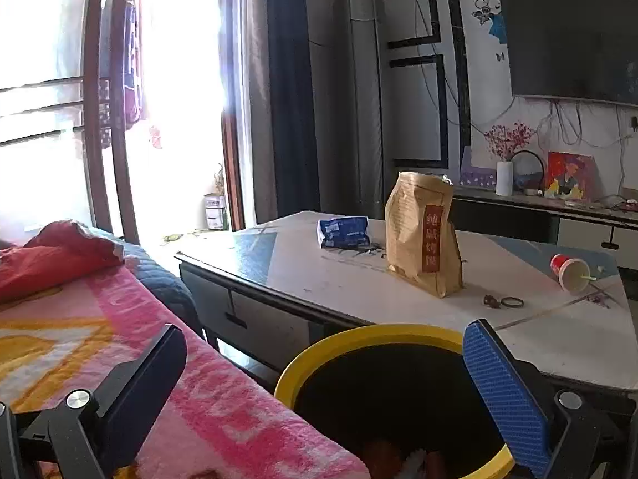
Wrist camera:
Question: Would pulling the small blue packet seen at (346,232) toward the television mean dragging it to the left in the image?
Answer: no

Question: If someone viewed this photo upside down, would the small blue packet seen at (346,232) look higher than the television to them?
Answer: yes

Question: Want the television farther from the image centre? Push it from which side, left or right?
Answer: left

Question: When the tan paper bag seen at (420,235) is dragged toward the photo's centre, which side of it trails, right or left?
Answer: right

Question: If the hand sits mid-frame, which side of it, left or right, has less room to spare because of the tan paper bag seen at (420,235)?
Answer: right

